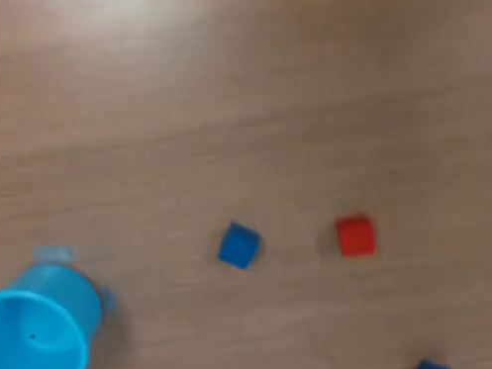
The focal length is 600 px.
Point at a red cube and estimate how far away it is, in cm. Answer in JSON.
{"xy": [355, 230], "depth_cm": 46.2}
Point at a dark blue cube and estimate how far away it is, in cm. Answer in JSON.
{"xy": [241, 240], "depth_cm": 47.5}
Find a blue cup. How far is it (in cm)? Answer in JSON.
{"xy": [26, 334], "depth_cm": 54.0}
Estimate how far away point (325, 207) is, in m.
0.487
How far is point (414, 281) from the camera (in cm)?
50.1
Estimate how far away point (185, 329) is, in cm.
53.1
